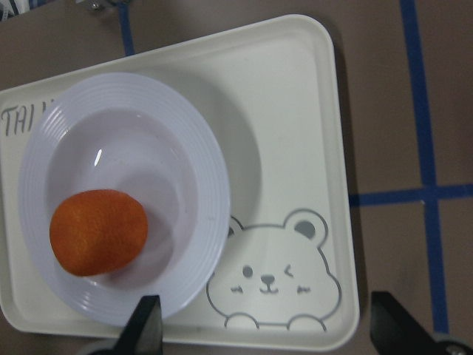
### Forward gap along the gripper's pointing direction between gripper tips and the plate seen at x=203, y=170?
12.7cm

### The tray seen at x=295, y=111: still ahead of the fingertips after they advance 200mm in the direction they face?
No

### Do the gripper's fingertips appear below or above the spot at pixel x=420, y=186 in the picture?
Below

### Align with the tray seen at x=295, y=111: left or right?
Right

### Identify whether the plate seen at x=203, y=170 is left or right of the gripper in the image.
Left

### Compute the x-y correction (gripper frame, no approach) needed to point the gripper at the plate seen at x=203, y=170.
4.0cm left, 5.0cm up

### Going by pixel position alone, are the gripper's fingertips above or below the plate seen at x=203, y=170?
Below

